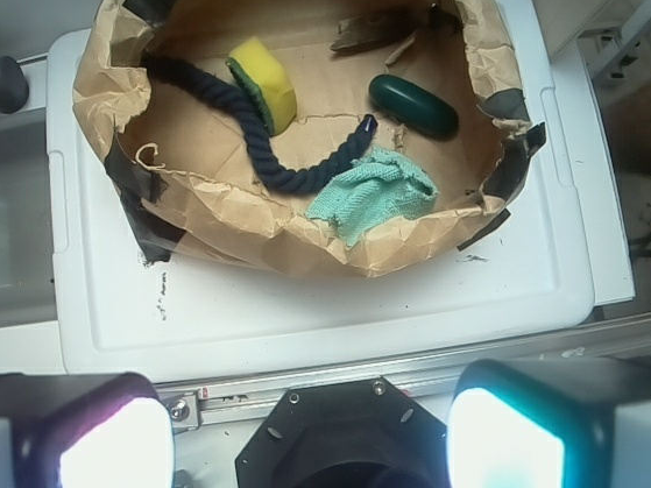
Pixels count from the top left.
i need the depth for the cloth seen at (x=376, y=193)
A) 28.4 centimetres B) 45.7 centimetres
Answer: A) 28.4 centimetres
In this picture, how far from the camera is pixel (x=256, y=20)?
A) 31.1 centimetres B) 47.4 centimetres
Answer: A) 31.1 centimetres
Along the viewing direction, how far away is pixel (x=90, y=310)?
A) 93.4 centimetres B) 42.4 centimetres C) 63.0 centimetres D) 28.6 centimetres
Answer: D) 28.6 centimetres
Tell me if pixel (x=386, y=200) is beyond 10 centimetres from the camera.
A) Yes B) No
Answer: A) Yes
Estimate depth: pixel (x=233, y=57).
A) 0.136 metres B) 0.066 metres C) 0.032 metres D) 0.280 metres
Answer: D) 0.280 metres
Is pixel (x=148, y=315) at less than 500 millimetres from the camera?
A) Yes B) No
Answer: A) Yes
